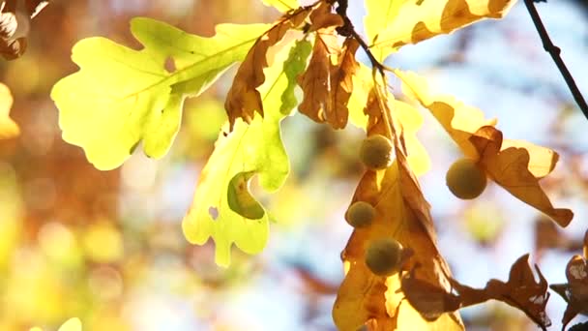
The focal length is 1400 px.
Q1. depth from camera for the green oak leaf @ x=244, y=165
(in cm) No need to be exact. Tell me briefly.
A1. Approximately 60 centimetres.

Q2. Estimate depth: the brown dried leaf @ x=253, y=71. (in cm) No need to be exact. Tell me briefly.
A2. It's about 55 centimetres away.

Q3. Find the distance between pixel x=88, y=82 and the camera. (in cm) No need to be exact. Tell me briefly.
A3. 59 centimetres.

Q4. Say the depth of the withered leaf @ x=491, y=146. (in cm) No need to be exact. Tell me briefly.
A4. Somewhere near 53 centimetres.

Q5. Pixel x=472, y=173 — depth, in cm? No need to be exact. Tell me briefly.
A5. Pixel x=472, y=173 sits about 53 centimetres away.

Q6. Can you tell how far pixel x=381, y=15 is from the camera, in cm? No need to be exact. Tell me briefly.
A6. I'd say 57 centimetres.

Q7. What's the camera depth reading for pixel x=464, y=121, in cm? No need to be exact. Tell me briefly.
A7. Approximately 54 centimetres.

